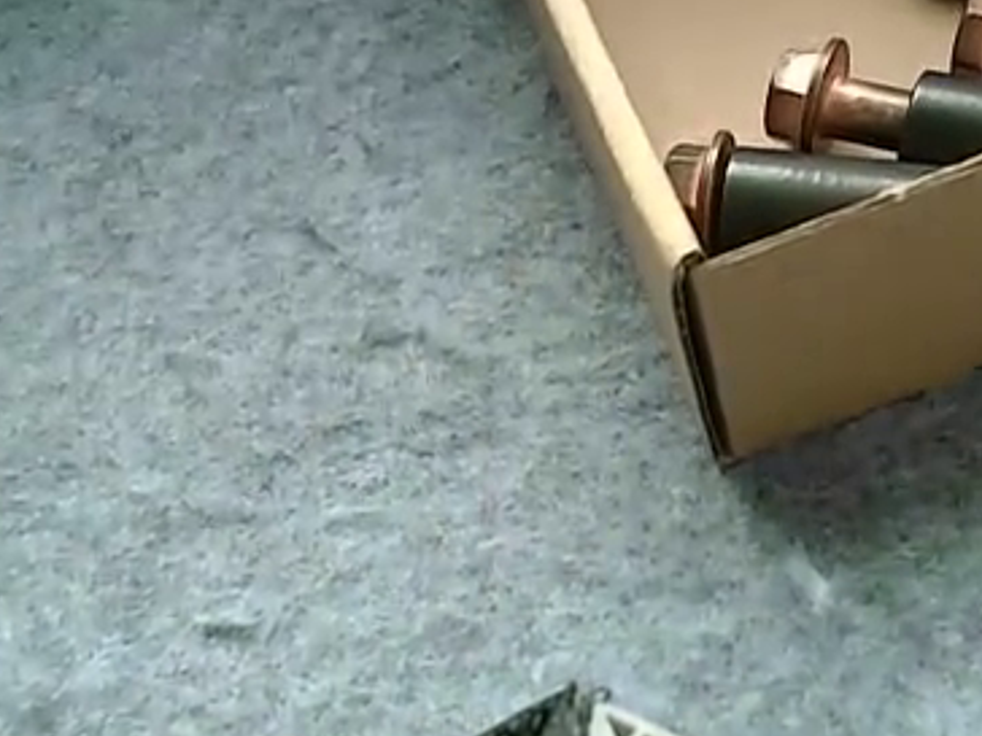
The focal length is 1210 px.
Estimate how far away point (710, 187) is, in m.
0.188
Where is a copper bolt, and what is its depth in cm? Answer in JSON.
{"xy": [816, 106], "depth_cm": 19.5}
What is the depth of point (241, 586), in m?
0.197
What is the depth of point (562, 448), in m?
0.197
